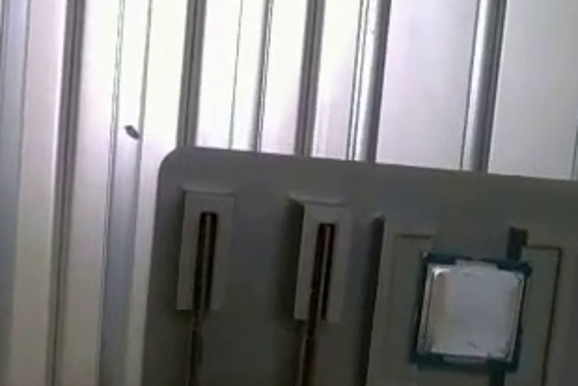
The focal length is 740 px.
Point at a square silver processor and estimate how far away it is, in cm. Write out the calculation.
Location: (472, 304)
Edge pixels: (465, 360), (477, 262)
Apparent size = √((477 − 465)² + (360 − 262)²) = 99 px
Actual size ≈ 3.2 cm
Depth = focal length × actual size ÷ apparent size = 740 × 3.2 ÷ 99 = 23.9 cm
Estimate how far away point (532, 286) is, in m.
0.239
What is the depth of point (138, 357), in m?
0.253
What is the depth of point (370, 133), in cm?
24.8
